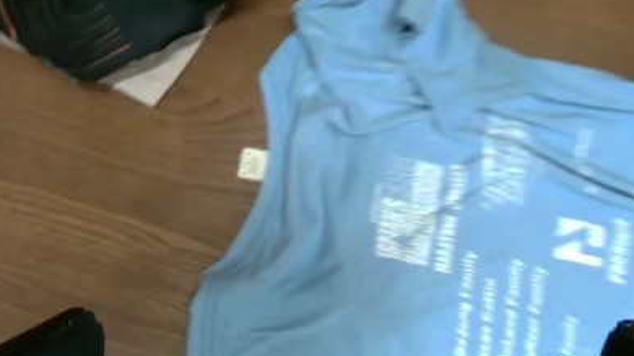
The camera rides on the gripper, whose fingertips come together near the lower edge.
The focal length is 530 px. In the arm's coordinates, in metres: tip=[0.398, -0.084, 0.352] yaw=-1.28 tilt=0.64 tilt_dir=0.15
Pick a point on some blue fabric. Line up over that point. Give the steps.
Blue fabric: at (514, 200)
Where the gripper would land: (309, 267)
Gap right in the image ≈ 0.179 m
Gap up in the image ≈ 0.059 m
Image right, in the arm's axes = (cos(yaw), sin(yaw)) = (cos(-1.28), sin(-1.28)) = (0.287, -0.958)
Image up, in the arm's axes = (-sin(yaw), cos(yaw)) = (0.958, 0.287)
Move = gap right × image right + gap up × image up = 0.179 × (0.287, -0.958) + 0.059 × (0.958, 0.287) = (0.108, -0.155) m
Goal = tip + move = (0.398, -0.084) + (0.108, -0.155) = (0.506, -0.239) m
Length of the move = √(0.108² + (-0.155)²) = 0.189 m
Lined up already (within 0.02 m)? 0.189 ≥ 0.02, so no
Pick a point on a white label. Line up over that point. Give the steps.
White label: at (254, 156)
Where the gripper would land: (309, 267)
Gap right in the image ≈ -0.050 m
Gap up in the image ≈ 0.094 m
Image right, in the arm's axes = (cos(yaw), sin(yaw)) = (cos(-1.28), sin(-1.28)) = (0.287, -0.958)
Image up, in the arm's axes = (-sin(yaw), cos(yaw)) = (0.958, 0.287)
Move = gap right × image right + gap up × image up = -0.050 × (0.287, -0.958) + 0.094 × (0.958, 0.287) = (0.076, 0.075) m
Goal = tip + move = (0.398, -0.084) + (0.076, 0.075) = (0.474, -0.009) m
Length of the move = √(0.076² + 0.075²) = 0.107 m
Lined up already (within 0.02 m)? 0.107 ≥ 0.02, so no
